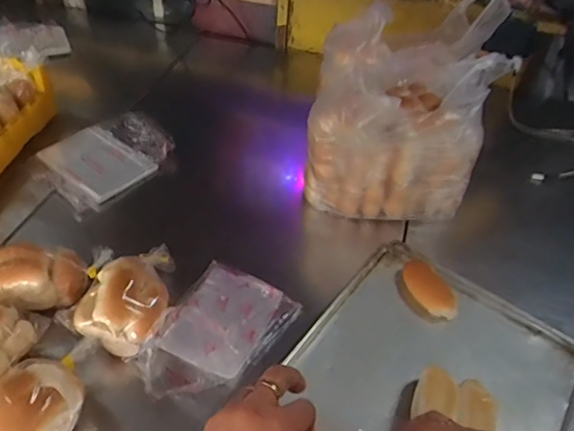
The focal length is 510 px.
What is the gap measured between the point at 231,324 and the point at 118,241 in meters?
0.314

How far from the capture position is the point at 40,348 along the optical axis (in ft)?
2.191

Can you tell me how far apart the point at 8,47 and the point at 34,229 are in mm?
673

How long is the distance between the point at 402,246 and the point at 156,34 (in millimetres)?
970

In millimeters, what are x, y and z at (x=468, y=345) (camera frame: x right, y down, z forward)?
(251, 180, 711)

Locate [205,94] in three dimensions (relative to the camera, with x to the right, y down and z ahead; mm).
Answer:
(-216, -321, 1338)

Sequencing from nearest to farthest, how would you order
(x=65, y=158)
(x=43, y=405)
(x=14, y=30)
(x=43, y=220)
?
(x=43, y=405) < (x=43, y=220) < (x=65, y=158) < (x=14, y=30)

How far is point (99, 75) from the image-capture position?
148.4 cm

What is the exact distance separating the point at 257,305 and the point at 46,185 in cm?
46.1

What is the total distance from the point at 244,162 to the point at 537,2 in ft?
2.662

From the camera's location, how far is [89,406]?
0.613 m

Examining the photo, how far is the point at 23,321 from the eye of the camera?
0.636 metres

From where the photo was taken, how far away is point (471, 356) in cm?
70.2

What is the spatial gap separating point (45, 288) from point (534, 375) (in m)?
0.669

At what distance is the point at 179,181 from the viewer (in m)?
0.965

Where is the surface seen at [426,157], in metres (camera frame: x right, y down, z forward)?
(0.213, -0.089, 0.779)

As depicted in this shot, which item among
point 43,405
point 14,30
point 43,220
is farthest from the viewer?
point 14,30

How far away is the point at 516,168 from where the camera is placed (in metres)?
1.106

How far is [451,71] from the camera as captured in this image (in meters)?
0.892

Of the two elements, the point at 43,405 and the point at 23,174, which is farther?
the point at 23,174

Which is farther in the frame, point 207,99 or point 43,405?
point 207,99

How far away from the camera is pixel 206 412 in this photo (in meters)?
0.643
